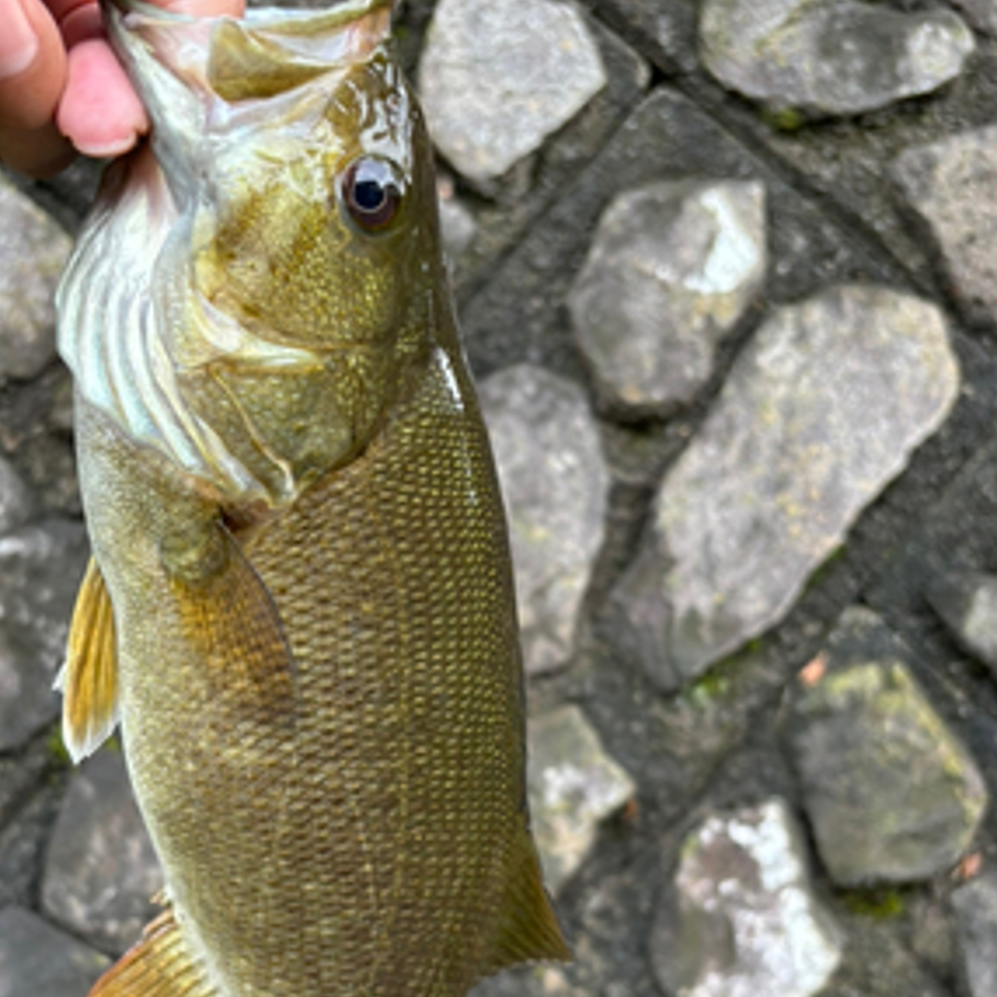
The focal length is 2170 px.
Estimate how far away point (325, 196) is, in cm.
38.4
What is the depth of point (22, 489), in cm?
55.1
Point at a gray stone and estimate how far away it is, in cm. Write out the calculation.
Position in the image: (782, 472)
Edge pixels: (643, 667), (911, 298)
Span in the image = √((911 - 643)² + (667 - 298)²) = 456 px
True span ≈ 12.0 cm
Depth = focal length · true span / span in the image = 2170 · 12.0 / 456 = 57.1 cm
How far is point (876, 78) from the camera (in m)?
0.56
